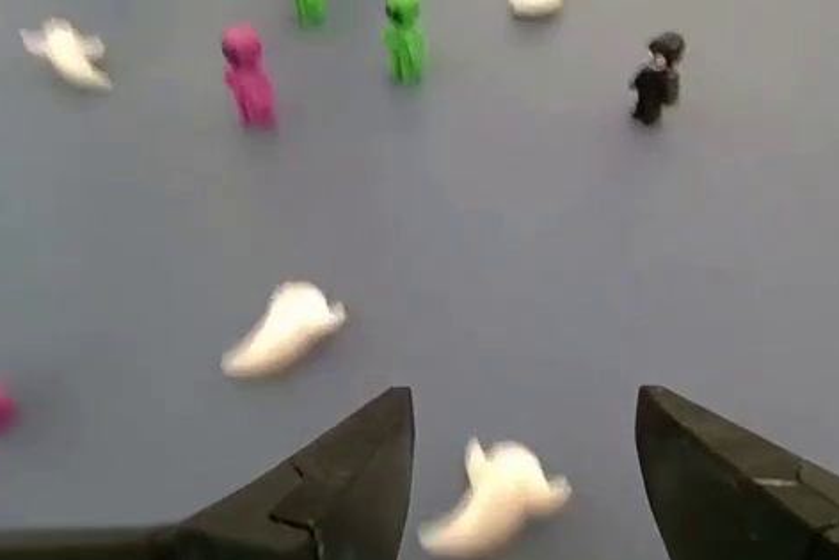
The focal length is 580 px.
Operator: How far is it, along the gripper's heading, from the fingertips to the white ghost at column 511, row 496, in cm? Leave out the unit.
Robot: 1.2
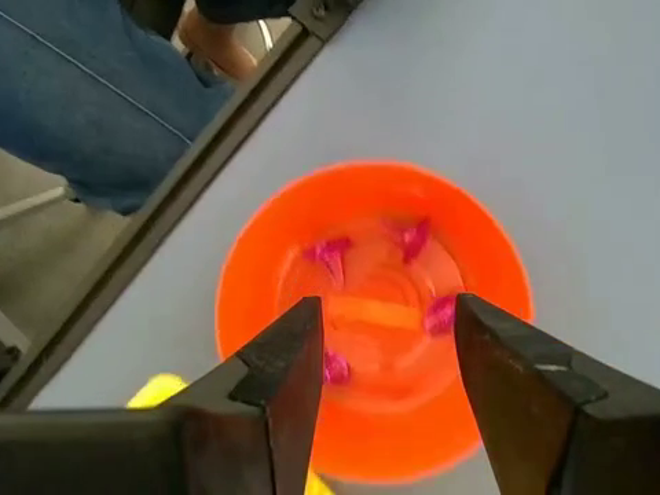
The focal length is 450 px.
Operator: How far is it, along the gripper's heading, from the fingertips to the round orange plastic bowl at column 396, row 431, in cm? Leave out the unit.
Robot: 4.9
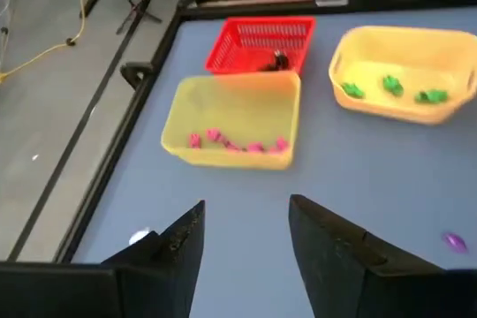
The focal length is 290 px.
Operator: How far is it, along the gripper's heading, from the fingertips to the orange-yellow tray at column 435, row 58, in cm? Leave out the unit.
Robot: 29.8
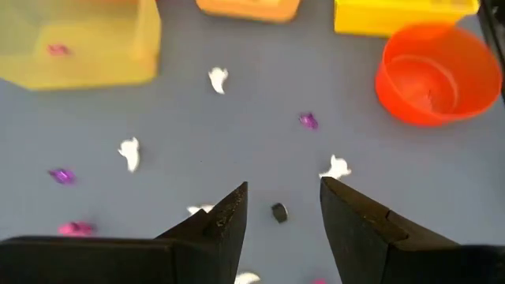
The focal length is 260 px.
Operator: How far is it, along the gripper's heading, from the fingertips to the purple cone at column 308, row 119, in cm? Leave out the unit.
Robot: 18.6
